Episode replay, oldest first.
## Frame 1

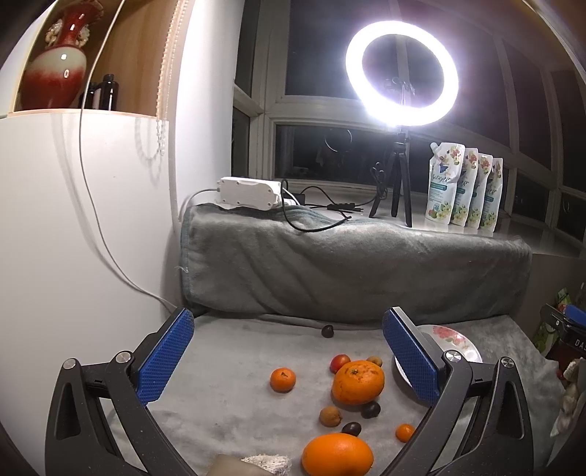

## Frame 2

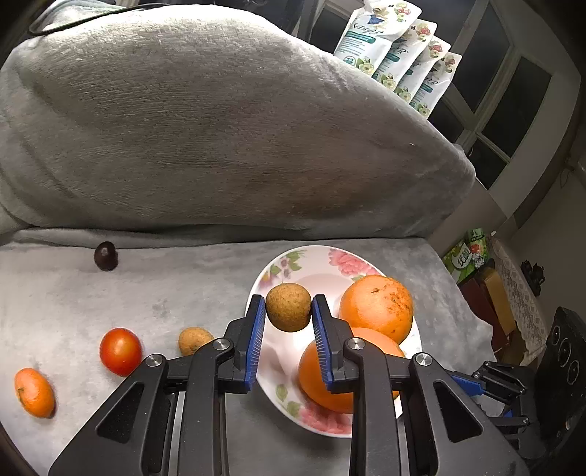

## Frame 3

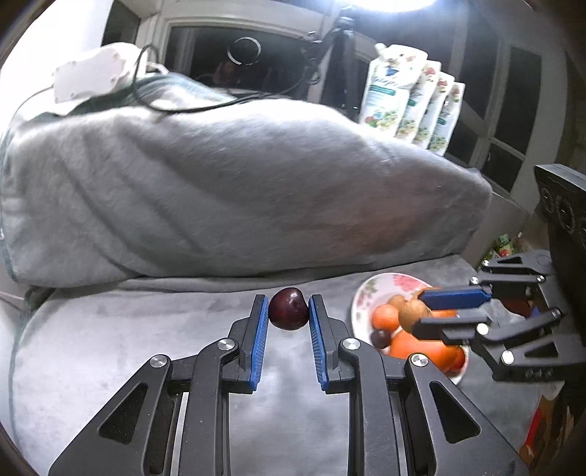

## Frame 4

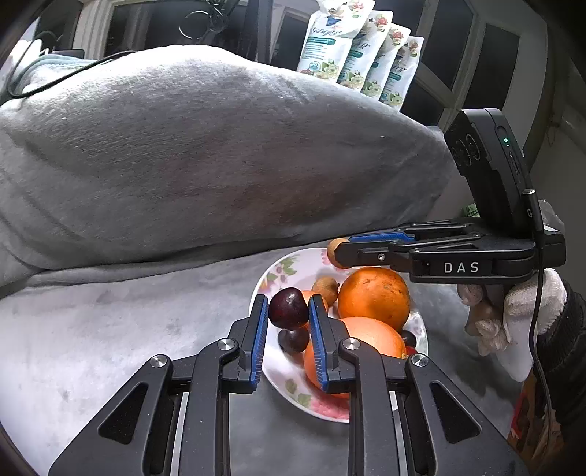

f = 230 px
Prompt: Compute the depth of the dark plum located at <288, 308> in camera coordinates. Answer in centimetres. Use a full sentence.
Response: Measured from the camera, the dark plum located at <288, 308> is 11.6 centimeters away.

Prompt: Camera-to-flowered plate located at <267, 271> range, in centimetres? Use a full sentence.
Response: Relative to the camera, the flowered plate located at <267, 271> sits at a depth of 20.2 centimeters.

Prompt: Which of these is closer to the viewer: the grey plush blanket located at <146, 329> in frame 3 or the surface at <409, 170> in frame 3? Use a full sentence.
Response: Of the grey plush blanket located at <146, 329> in frame 3 and the surface at <409, 170> in frame 3, the lower depth value goes to the grey plush blanket located at <146, 329> in frame 3.

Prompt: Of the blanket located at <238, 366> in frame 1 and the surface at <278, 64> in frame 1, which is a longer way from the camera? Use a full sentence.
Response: Of the pair the blanket located at <238, 366> in frame 1 and the surface at <278, 64> in frame 1, the one farther out is the surface at <278, 64> in frame 1.

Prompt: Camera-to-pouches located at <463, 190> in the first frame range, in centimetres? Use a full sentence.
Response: The pouches located at <463, 190> in the first frame is at a depth of 47.5 centimeters.

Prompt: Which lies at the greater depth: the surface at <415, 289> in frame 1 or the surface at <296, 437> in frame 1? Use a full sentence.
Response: Given the surface at <415, 289> in frame 1 and the surface at <296, 437> in frame 1, the farther one from the lens is the surface at <415, 289> in frame 1.

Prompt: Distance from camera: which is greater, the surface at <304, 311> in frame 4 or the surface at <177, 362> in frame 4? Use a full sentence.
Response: Of the surface at <304, 311> in frame 4 and the surface at <177, 362> in frame 4, the one sitting further away is the surface at <304, 311> in frame 4.

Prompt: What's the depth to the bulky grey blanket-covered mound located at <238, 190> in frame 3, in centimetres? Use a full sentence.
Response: The depth of the bulky grey blanket-covered mound located at <238, 190> in frame 3 is 18.3 centimeters.

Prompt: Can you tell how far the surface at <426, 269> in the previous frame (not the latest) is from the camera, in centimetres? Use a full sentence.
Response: The surface at <426, 269> in the previous frame (not the latest) sits 36.8 centimeters from the camera.

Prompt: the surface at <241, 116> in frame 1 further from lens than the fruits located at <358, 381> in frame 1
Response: Yes.

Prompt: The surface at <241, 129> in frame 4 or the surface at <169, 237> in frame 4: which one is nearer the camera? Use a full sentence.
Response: Out of the surface at <241, 129> in frame 4 and the surface at <169, 237> in frame 4, closest to the camera is the surface at <241, 129> in frame 4.

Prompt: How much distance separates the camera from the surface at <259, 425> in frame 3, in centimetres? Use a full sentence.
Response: From the lens, the surface at <259, 425> in frame 3 is about 14.4 centimeters away.

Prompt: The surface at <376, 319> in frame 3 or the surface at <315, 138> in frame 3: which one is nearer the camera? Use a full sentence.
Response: Of the surface at <376, 319> in frame 3 and the surface at <315, 138> in frame 3, the camera is closer to the surface at <315, 138> in frame 3.

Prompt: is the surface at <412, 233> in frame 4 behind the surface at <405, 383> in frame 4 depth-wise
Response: Yes.

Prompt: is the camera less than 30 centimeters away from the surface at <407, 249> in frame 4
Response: Yes.

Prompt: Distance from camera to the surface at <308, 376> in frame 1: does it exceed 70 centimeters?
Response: No.

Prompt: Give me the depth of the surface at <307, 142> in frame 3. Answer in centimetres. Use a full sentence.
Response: The camera sees the surface at <307, 142> in frame 3 at a depth of 18.0 centimeters.

